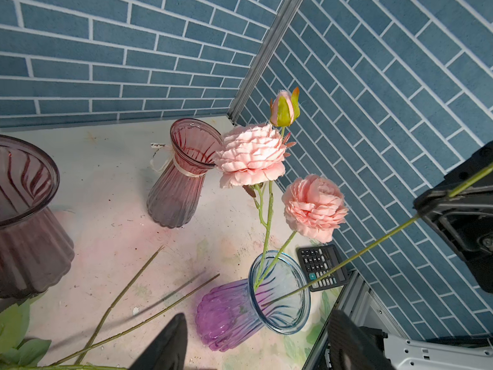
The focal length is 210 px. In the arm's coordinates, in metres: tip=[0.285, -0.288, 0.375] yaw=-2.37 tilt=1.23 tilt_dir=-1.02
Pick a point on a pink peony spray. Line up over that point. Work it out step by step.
Pink peony spray: pixel (251, 156)
Going straight down, the gripper lands: below the picture
Error right in the picture: about 0.005 m
Error up in the picture: about 0.121 m
Picture right, in the arm's axes = (cos(yaw), sin(yaw)) = (cos(-2.37), sin(-2.37)) = (-0.717, -0.697)
Picture up, in the arm's axes = (-sin(yaw), cos(yaw)) = (0.697, -0.717)
Move = error right * picture right + error up * picture up = 0.005 * (-0.717, -0.697) + 0.121 * (0.697, -0.717) = (0.081, -0.090) m
New position = tip + move = (0.285, -0.288) + (0.081, -0.090) = (0.366, -0.378) m
Length of the move = sqrt(0.081^2 + (-0.090)^2) = 0.121 m
Lined up before the move (within 0.02 m)? 0.121 >= 0.02, so no
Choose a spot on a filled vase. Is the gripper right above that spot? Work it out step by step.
Filled vase: pixel (185, 177)
Going straight down, the gripper lands: below the picture
Error right in the picture: about -0.020 m
Error up in the picture: about 0.249 m
Picture right, in the arm's axes = (cos(yaw), sin(yaw)) = (cos(-2.37), sin(-2.37)) = (-0.717, -0.697)
Picture up, in the arm's axes = (-sin(yaw), cos(yaw)) = (0.697, -0.717)
Move = error right * picture right + error up * picture up = -0.020 * (-0.717, -0.697) + 0.249 * (0.697, -0.717) = (0.188, -0.165) m
New position = tip + move = (0.285, -0.288) + (0.188, -0.165) = (0.473, -0.453) m
Length of the move = sqrt(0.188^2 + (-0.165)^2) = 0.250 m
Lined up (within 0.02 m)? 0.250 >= 0.02, so no
